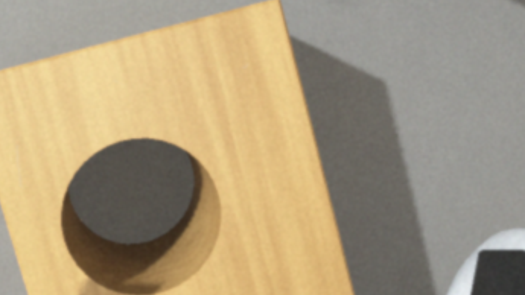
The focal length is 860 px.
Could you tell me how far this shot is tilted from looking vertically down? 13°
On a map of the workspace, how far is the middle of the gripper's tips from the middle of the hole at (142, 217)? 1.0cm
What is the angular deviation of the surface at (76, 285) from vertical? 90°
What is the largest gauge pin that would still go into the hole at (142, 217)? 2.6cm
